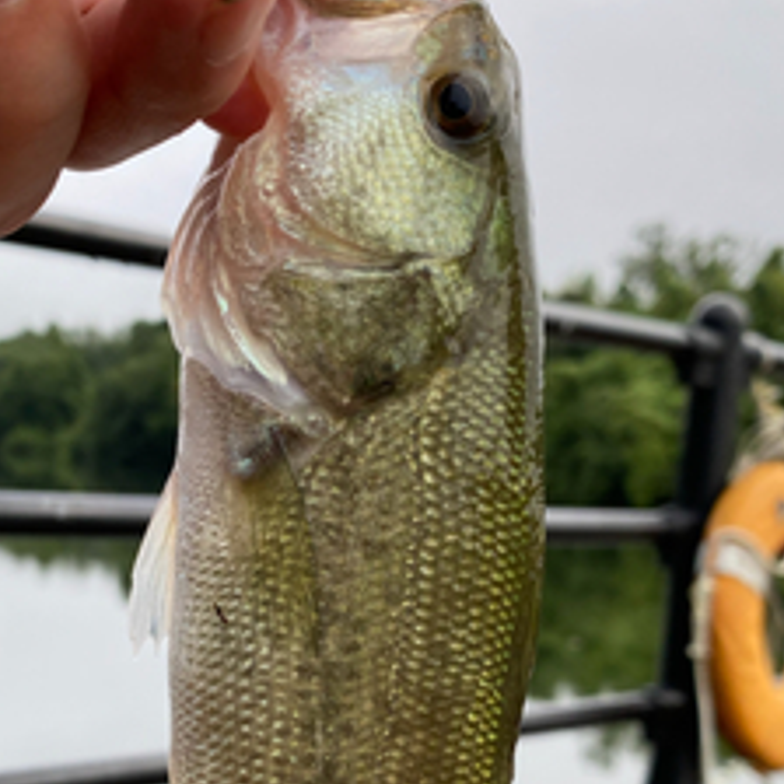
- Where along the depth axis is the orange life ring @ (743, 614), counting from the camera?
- 3.08 m.
